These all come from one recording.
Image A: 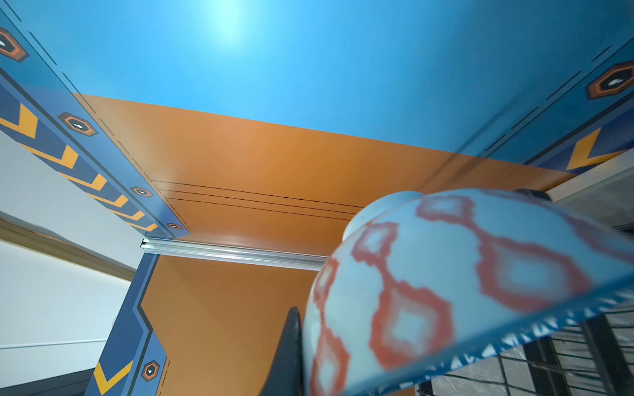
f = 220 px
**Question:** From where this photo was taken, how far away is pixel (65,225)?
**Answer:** 62.3 in.

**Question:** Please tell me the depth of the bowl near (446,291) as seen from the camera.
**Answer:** 1.9 in.

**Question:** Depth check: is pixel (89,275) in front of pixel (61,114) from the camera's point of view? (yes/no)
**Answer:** No.

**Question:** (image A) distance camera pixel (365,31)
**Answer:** 8.6 in.

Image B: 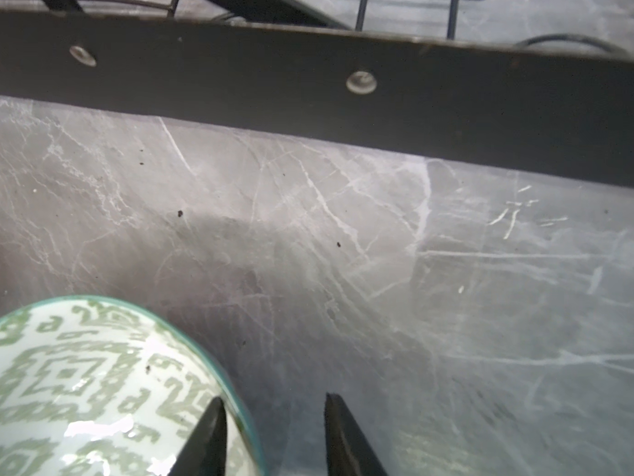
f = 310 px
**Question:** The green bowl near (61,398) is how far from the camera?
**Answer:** 4.4 in.

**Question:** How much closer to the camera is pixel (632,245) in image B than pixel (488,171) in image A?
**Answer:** 9.4 in.

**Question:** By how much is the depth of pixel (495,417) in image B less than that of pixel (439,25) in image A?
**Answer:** 3.3 in.

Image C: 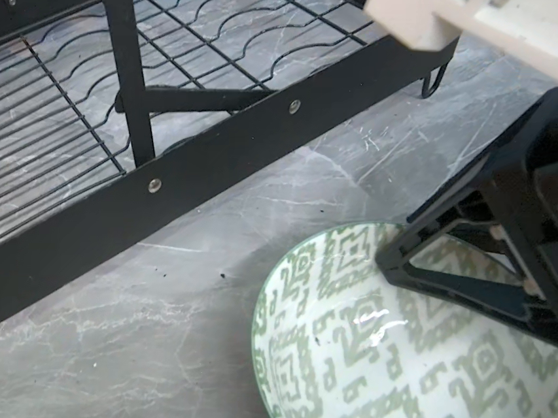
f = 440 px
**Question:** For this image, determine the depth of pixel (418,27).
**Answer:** 6.5 in.

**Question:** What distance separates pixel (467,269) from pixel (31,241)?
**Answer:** 8.0 in.

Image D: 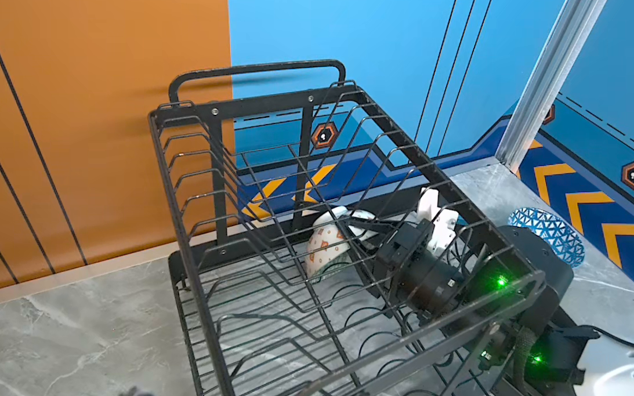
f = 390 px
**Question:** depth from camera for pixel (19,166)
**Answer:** 17.3 in.

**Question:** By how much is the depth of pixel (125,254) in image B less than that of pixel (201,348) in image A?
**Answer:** 21.9 in.

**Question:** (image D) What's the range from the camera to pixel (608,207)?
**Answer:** 26.1 in.

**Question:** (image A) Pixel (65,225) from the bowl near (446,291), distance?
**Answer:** 92.5 in.

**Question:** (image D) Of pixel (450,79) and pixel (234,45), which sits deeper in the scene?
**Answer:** Pixel (450,79).

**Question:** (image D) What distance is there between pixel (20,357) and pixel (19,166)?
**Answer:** 7.4 in.

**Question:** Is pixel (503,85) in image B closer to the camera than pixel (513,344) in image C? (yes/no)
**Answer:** Yes.

